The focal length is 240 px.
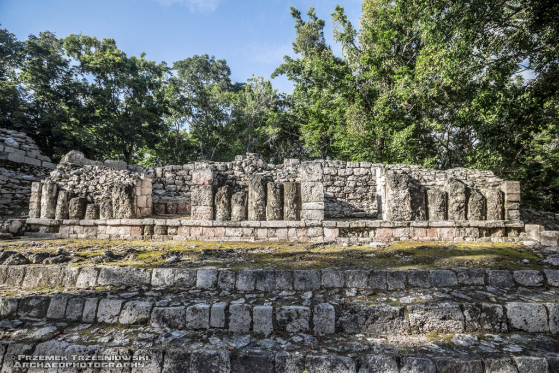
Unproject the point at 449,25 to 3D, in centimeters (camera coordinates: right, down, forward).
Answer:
(586, -555, 830)

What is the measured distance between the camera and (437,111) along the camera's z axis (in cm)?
1253

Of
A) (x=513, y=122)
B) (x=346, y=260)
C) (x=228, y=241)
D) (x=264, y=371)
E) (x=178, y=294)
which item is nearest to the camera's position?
(x=264, y=371)

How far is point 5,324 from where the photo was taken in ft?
9.39

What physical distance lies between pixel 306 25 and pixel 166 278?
21755mm

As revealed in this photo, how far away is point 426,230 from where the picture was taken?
5.62 metres

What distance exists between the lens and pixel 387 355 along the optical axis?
2270 mm

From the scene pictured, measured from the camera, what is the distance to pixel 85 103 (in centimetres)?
1648

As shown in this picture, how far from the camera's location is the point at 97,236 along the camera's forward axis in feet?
19.9

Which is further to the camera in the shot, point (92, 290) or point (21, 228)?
point (21, 228)

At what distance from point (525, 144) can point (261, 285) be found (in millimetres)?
12459

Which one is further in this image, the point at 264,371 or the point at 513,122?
the point at 513,122

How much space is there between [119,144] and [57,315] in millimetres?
17665

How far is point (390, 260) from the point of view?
399 cm

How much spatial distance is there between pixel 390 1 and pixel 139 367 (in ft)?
63.7

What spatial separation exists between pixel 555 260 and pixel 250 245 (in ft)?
16.8

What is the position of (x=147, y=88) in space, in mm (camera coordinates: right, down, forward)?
(-10233, -7585, 18641)

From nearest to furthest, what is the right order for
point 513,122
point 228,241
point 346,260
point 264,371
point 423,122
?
point 264,371 < point 346,260 < point 228,241 < point 513,122 < point 423,122

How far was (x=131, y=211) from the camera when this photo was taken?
616cm

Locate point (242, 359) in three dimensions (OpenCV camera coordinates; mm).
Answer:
(-351, 1618, 2252)

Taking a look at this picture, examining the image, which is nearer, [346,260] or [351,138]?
[346,260]

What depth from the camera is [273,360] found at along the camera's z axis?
2.24 meters

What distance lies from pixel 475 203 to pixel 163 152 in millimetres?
19785
